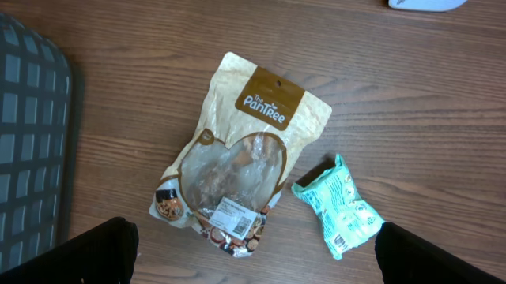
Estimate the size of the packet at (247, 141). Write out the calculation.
True size ≈ 21.8 cm
Edges: (201, 234), (280, 77)
Size in the image = √((280 − 201)² + (234 − 77)²) = 176 px
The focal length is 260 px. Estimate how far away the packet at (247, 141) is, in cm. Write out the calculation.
Distance = focal length × true size / size in the image = 260 × 21.8 / 176 = 32.2 cm
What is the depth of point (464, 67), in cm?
33.0
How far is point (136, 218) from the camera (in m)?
0.347
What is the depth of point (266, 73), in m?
0.326
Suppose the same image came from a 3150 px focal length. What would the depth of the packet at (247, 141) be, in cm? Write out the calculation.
Distance = focal length × true size / size in the image = 3150 × 21.8 / 176 = 390.2 cm
